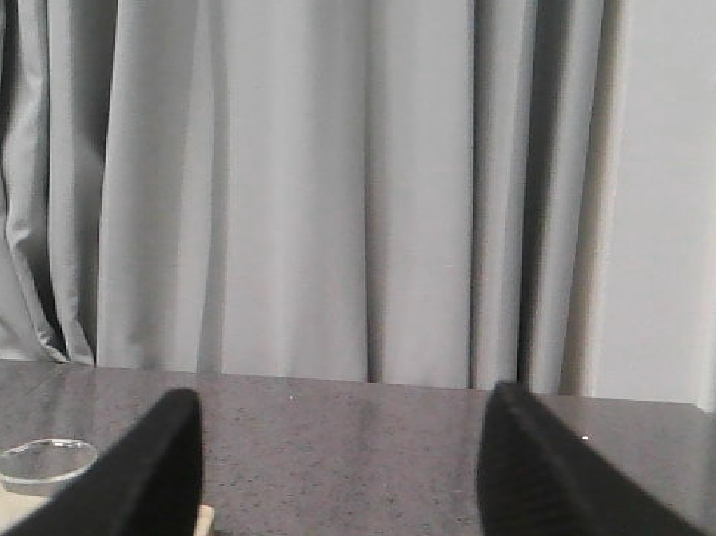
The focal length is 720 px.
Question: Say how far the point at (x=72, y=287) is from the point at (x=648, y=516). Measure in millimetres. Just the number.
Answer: 756

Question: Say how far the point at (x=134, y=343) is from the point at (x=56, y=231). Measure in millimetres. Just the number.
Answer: 144

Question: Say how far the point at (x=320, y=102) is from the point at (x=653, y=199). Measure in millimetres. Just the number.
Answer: 365

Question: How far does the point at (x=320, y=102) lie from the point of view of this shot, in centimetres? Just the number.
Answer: 74

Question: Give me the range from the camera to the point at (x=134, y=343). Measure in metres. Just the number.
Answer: 0.79

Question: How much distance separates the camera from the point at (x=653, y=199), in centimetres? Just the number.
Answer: 77

